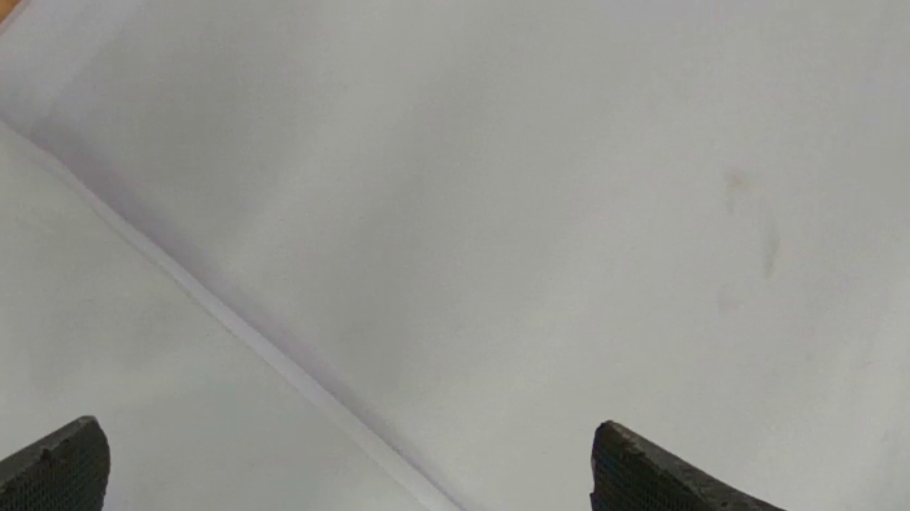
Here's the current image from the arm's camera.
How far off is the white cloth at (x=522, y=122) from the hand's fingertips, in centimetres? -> roughly 14.6 centimetres
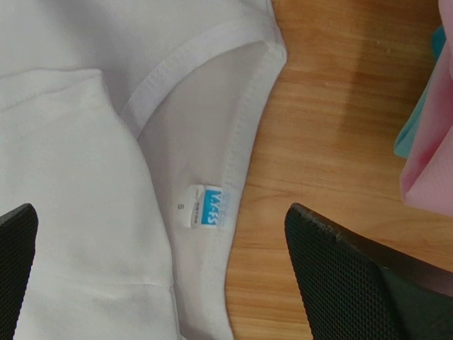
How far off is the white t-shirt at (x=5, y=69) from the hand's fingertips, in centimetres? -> roughly 13.8 centimetres
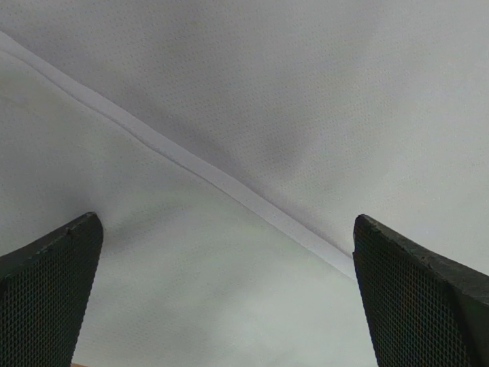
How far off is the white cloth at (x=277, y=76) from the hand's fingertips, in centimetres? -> roughly 5.6 centimetres
